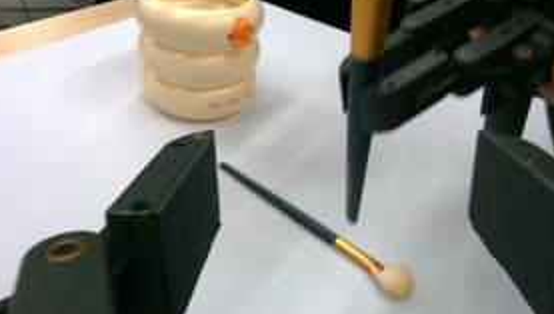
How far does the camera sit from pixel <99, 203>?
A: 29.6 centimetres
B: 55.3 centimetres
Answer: A
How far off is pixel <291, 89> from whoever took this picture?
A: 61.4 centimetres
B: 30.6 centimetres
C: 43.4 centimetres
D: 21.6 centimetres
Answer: C
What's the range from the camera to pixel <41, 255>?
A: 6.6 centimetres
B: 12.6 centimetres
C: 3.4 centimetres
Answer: A
